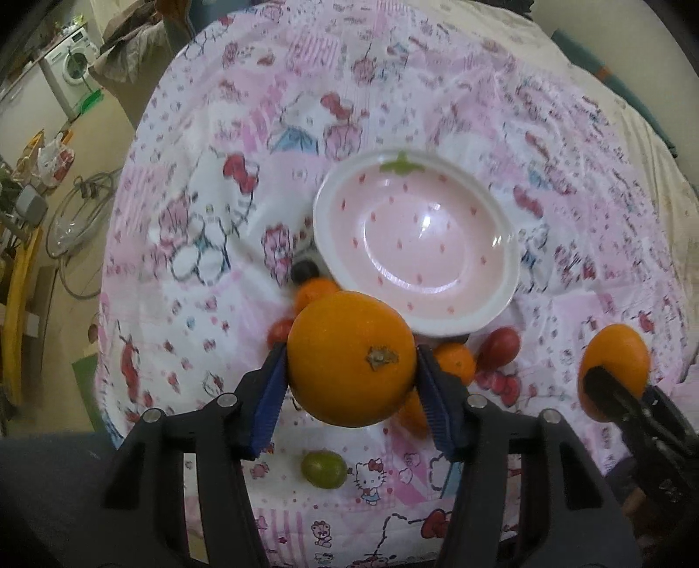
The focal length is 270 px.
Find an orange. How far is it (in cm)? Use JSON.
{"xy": [350, 348], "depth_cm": 9.2}
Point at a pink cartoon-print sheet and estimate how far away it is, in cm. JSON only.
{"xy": [282, 89], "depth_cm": 28.9}
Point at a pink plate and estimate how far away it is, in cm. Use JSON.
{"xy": [409, 231], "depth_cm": 24.9}
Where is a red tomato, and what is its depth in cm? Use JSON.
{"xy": [501, 348], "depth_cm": 19.5}
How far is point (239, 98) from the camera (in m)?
0.26
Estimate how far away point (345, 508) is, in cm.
14.5
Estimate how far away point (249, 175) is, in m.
0.23
